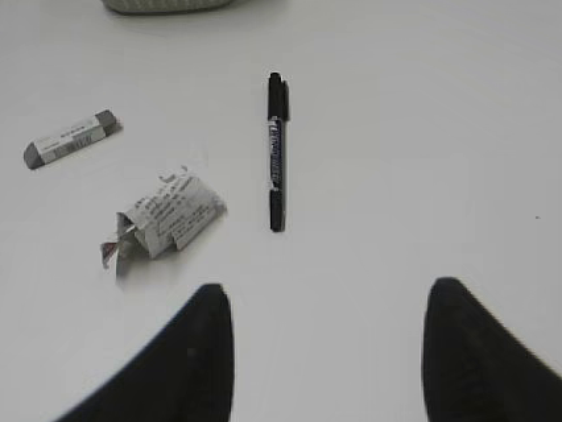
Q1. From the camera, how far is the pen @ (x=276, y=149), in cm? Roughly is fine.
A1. Around 44 cm

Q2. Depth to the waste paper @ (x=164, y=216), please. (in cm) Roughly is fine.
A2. Around 38 cm

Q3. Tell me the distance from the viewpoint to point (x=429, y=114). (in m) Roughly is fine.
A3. Around 0.46 m

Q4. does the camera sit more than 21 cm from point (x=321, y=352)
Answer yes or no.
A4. Yes

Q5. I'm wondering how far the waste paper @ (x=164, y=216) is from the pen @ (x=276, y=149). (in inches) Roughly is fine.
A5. Around 4 in

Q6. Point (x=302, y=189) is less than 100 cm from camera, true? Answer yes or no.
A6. Yes

